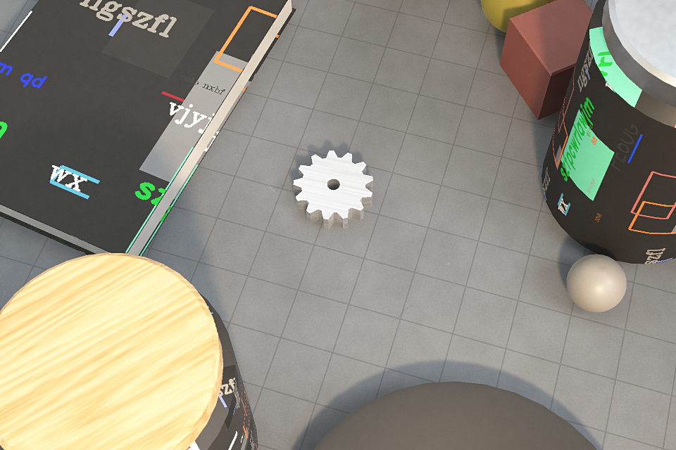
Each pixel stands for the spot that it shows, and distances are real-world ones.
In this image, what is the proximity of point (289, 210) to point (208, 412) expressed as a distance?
0.597ft

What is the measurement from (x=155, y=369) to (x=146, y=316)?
2.0 cm

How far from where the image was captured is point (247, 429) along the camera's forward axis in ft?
1.29

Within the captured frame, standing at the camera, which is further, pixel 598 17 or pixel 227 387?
pixel 598 17

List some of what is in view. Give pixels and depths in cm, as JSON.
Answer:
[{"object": "block", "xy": [545, 52], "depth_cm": 49.3}, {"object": "gear", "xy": [333, 190], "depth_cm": 49.1}]

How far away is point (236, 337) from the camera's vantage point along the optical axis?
18.36 inches

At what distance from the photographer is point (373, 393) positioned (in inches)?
17.82

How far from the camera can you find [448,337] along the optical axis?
18.31 inches

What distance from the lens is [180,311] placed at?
341 mm

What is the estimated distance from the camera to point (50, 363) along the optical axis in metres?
0.33

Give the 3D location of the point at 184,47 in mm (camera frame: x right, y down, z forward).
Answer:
(-82, -95, 525)

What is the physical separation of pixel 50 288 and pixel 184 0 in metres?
0.24

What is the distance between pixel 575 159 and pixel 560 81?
0.07 m

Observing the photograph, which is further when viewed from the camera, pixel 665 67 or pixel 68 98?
pixel 68 98

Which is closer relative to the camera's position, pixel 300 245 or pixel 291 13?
pixel 300 245

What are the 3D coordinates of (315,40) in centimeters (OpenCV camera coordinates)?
(-1.3, -10.3, 54.9)

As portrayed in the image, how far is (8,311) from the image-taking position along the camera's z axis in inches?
13.44

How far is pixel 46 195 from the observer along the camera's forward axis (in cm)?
48.3
